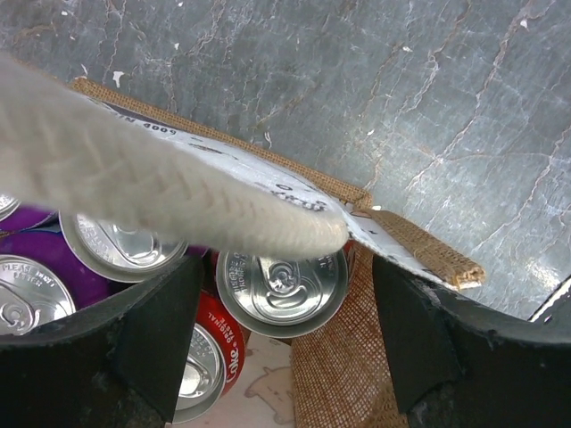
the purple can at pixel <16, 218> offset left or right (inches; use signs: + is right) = -4.4
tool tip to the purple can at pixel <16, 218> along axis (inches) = 0.4
